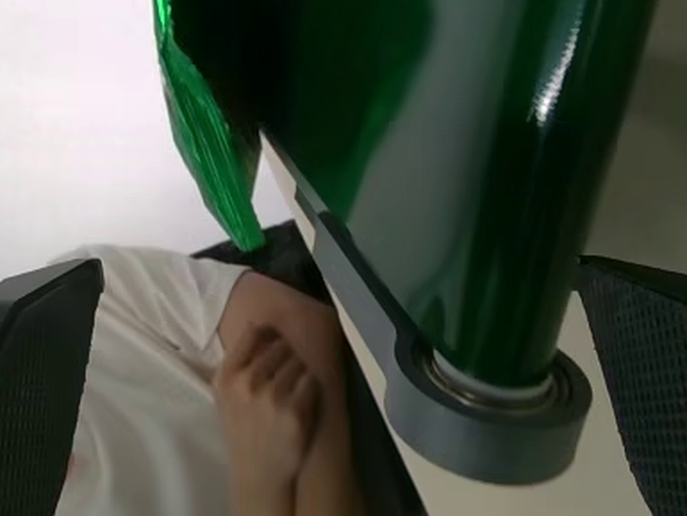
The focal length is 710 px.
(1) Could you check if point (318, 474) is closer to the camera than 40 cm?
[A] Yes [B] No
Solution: B
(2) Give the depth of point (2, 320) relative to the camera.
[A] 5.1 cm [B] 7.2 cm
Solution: B
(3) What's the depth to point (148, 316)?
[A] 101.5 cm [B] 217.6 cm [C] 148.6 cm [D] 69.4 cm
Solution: D
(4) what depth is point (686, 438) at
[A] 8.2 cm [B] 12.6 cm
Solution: A
